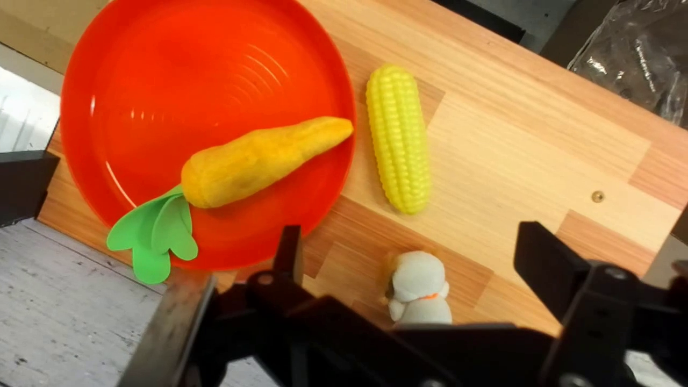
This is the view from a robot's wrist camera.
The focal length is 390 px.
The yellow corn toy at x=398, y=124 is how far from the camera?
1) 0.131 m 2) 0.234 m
2
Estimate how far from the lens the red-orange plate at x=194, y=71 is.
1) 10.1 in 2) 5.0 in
1
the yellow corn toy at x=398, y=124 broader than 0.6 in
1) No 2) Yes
2
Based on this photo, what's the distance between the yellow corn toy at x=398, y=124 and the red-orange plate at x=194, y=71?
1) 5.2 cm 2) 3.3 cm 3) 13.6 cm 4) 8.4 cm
3
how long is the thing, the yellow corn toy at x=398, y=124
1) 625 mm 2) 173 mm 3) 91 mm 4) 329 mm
3
